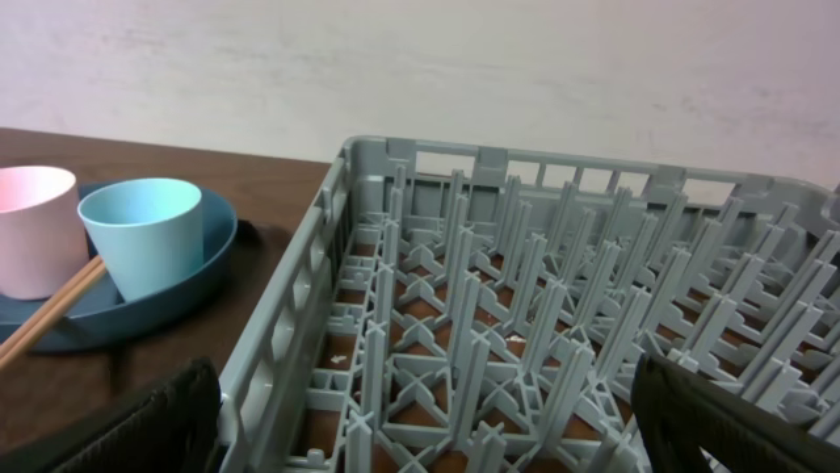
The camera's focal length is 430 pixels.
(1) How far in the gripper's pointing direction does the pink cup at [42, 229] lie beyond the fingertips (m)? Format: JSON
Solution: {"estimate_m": 0.191}
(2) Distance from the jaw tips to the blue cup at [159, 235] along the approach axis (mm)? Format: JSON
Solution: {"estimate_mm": 183}
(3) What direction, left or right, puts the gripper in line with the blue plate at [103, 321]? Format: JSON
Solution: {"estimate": "left"}
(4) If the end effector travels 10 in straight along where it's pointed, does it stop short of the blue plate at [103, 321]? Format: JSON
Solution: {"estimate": false}
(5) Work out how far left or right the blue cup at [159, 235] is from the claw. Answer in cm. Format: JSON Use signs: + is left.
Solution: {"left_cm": 17.2}
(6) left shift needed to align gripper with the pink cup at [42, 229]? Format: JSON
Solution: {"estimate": true}
